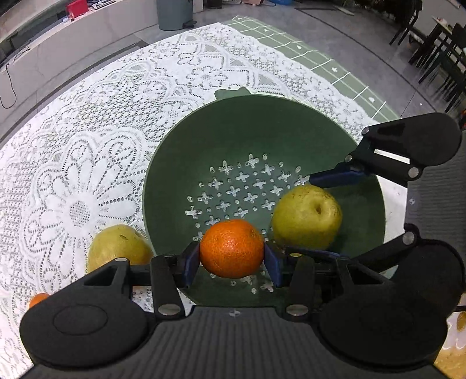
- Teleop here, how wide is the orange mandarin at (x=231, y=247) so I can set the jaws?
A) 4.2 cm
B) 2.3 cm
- A
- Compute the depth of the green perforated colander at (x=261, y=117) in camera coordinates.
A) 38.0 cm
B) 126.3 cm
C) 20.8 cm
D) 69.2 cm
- C
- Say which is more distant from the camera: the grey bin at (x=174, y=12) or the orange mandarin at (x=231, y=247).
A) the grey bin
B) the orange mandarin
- A
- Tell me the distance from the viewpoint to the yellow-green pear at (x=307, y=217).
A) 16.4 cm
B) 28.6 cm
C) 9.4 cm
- A
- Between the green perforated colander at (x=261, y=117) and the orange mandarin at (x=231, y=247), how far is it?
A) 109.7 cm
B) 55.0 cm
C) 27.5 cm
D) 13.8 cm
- D
